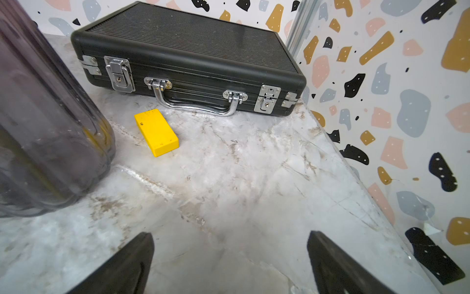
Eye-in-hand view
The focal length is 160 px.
TCP correction for the purple-brown vase at [38, 114]: 11 centimeters left, then 6 centimeters up
